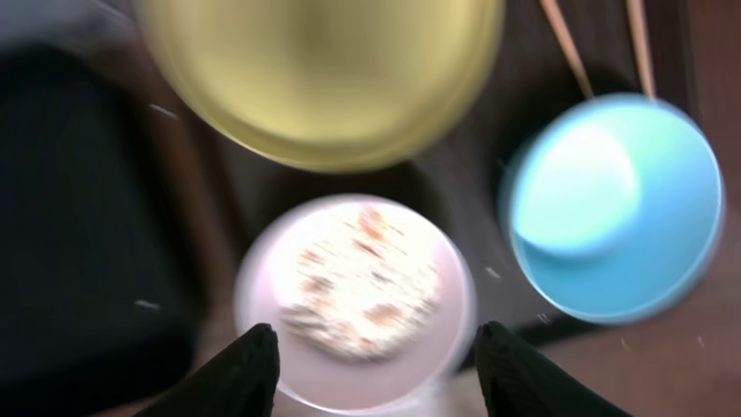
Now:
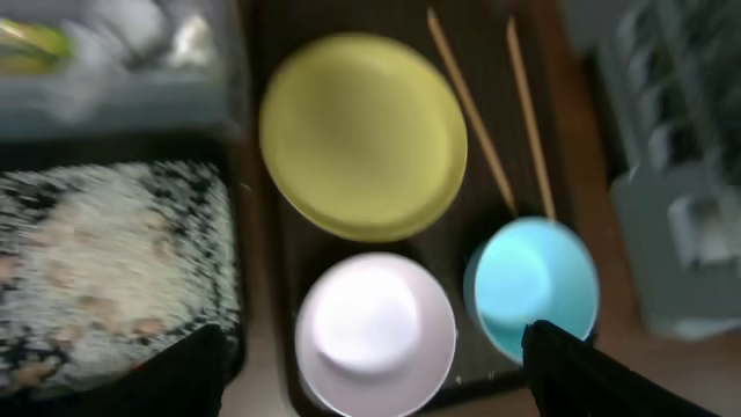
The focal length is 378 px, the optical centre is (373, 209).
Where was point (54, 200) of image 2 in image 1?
out of view
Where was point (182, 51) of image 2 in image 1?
out of view
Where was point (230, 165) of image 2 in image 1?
[126, 81]
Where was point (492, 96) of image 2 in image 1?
out of view
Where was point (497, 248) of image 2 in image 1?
[553, 150]
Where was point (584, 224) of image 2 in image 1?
[707, 82]
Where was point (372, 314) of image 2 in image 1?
[367, 267]
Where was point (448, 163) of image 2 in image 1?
[468, 16]
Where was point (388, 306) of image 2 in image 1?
[388, 254]
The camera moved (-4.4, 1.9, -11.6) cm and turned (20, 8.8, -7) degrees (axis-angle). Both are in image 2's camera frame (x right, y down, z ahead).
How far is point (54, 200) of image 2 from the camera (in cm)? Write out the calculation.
In image 1: out of view, so can't triangulate
Estimated depth ≈ 28.2 cm
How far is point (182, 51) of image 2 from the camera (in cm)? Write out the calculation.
In image 1: out of view, so can't triangulate
Estimated depth ≈ 31.6 cm
